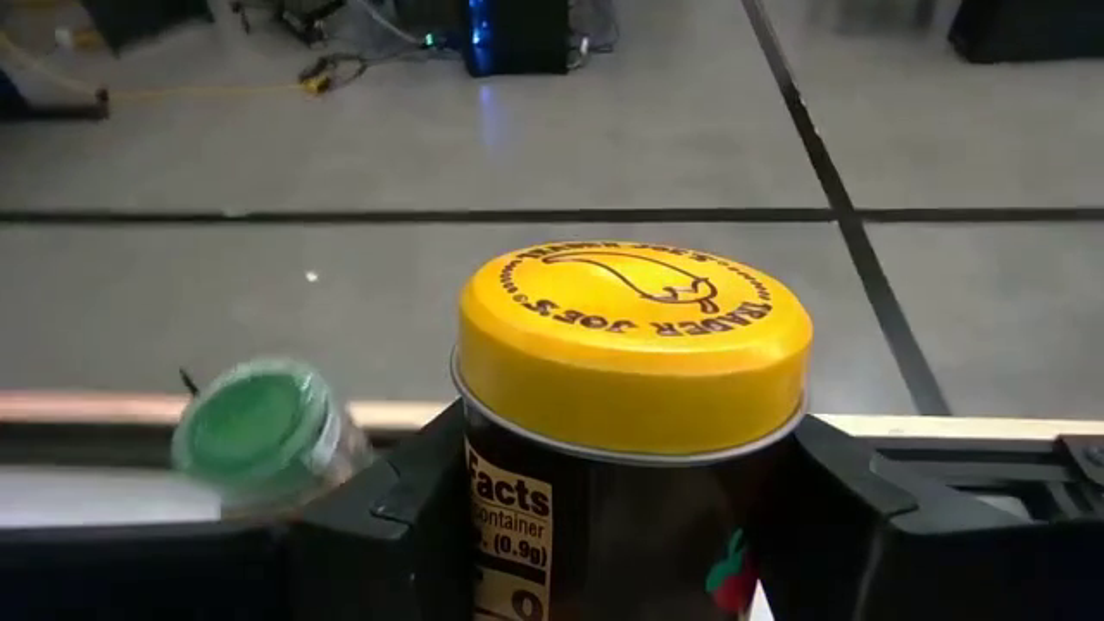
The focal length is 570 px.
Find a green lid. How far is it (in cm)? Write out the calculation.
Pixel: (250, 423)
Endpoints: (231, 488), (270, 361)
Size in pixels = sqrt((270 - 231)^2 + (488 - 361)^2) = 133 px
Actual size ≈ 4.0 cm
Depth = focal length * actual size / size in pixels = 570 * 4.0 / 133 = 17.1 cm
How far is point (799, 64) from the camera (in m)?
2.492
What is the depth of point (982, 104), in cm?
219.3
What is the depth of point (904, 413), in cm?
126.2
